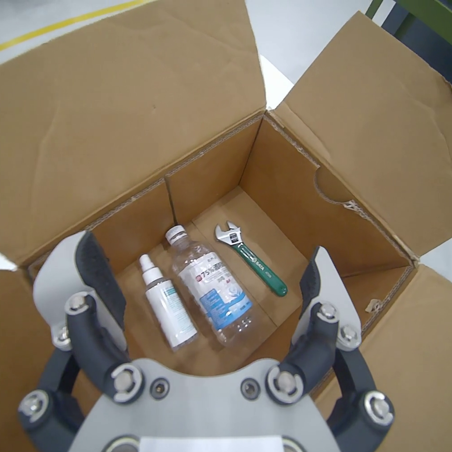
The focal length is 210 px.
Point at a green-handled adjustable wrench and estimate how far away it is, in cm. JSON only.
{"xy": [232, 236], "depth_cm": 34.8}
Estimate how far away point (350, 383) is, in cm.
7.1
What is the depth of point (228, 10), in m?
0.204
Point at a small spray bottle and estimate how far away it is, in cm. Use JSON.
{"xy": [178, 328], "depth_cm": 27.2}
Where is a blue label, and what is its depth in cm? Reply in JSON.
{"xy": [222, 314], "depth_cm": 26.2}
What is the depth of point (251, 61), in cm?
23.4
